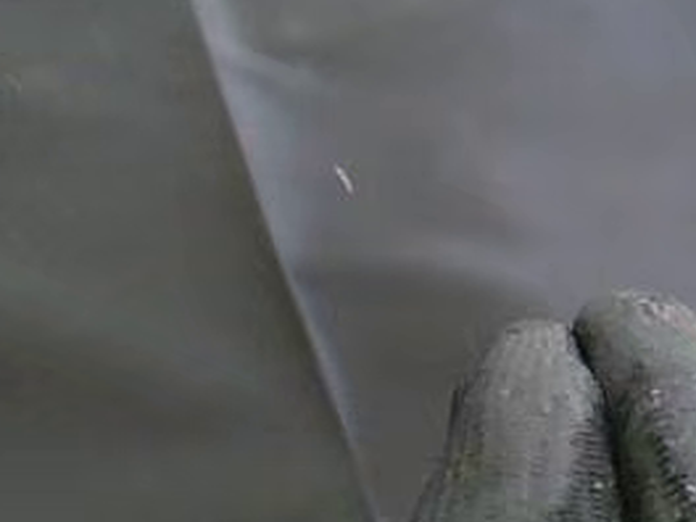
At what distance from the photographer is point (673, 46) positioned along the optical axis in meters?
0.28

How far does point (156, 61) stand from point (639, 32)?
0.495ft

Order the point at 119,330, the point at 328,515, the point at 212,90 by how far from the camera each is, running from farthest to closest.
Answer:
the point at 212,90 > the point at 119,330 > the point at 328,515

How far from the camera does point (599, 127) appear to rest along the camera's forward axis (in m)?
0.26

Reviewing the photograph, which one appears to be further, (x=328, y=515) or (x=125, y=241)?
(x=125, y=241)

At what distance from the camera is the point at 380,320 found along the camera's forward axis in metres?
0.23

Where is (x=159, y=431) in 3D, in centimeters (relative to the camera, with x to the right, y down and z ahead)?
(-3.6, 3.3, 21.8)

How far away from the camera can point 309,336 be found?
229 mm

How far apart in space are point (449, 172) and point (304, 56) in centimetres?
8.6

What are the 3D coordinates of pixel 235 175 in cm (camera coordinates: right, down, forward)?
(-2.8, -2.2, 28.4)

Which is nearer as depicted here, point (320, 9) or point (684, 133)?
point (684, 133)

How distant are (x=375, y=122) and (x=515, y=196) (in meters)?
0.06

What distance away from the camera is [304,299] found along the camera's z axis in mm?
239

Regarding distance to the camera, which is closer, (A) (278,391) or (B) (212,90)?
(A) (278,391)

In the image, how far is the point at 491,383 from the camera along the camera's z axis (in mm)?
79

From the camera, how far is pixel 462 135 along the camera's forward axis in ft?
0.90

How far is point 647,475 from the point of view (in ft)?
0.22

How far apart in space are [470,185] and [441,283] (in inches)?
1.39

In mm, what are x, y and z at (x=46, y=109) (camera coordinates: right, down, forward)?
(-89, -46, 340)

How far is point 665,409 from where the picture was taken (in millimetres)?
71

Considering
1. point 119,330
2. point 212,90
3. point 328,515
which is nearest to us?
point 328,515

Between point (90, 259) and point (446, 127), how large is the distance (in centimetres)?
9.4

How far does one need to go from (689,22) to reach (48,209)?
0.18 metres
